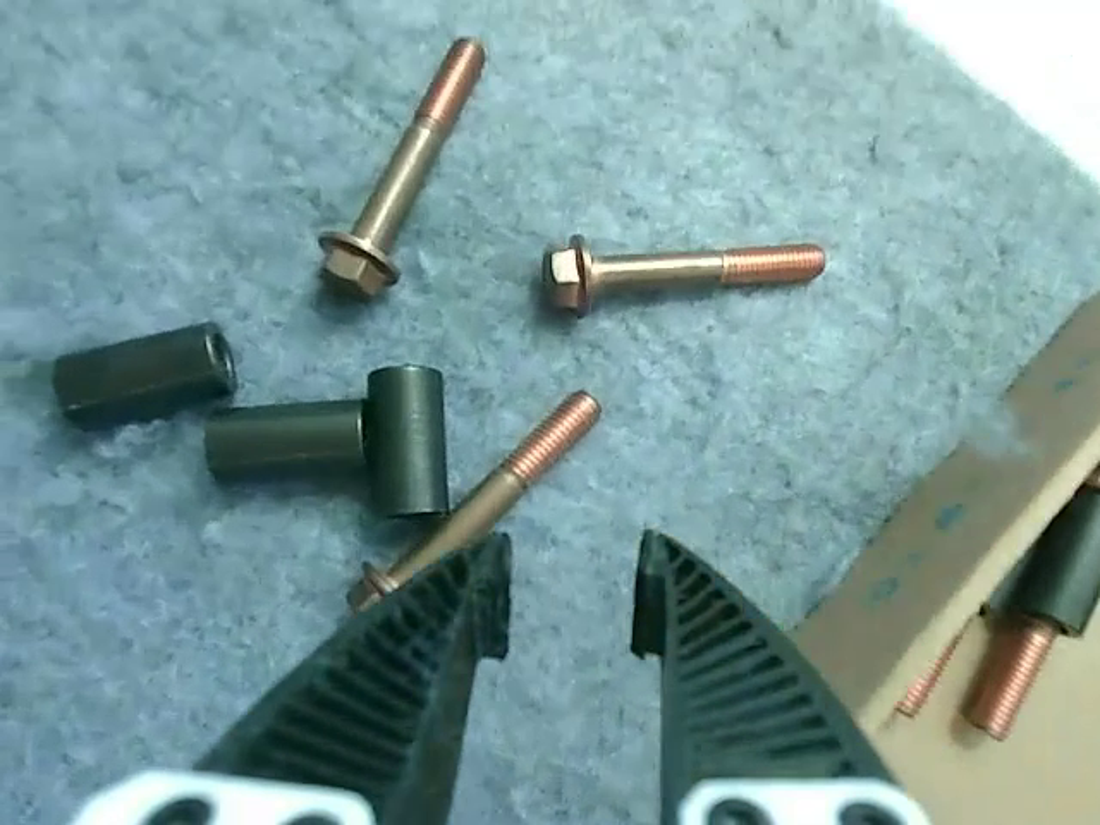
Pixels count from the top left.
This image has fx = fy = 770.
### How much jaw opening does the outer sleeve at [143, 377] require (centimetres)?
approx. 1.8 centimetres

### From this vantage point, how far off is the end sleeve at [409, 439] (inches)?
approx. 7.0 inches

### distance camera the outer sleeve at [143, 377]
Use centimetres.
approx. 17.4 centimetres

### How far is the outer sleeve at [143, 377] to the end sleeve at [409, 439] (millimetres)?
approx. 60 millimetres

